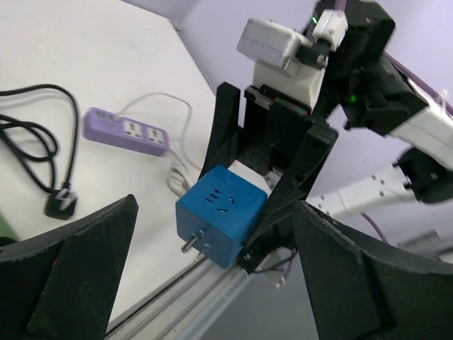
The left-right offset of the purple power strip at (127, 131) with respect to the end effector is 18 centimeters left.
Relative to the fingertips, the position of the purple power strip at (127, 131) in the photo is higher.
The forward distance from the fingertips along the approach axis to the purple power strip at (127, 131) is 29 centimeters.
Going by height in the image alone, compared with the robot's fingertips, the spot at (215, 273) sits lower.
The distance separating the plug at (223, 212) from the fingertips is 8 centimeters.
